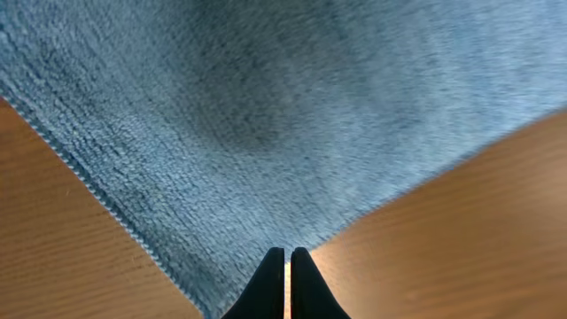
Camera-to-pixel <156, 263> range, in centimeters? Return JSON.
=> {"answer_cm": 14}
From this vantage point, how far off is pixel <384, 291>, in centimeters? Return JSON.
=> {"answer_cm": 16}
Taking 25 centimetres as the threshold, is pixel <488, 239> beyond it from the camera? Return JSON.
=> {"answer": false}
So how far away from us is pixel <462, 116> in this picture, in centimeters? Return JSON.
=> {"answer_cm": 13}
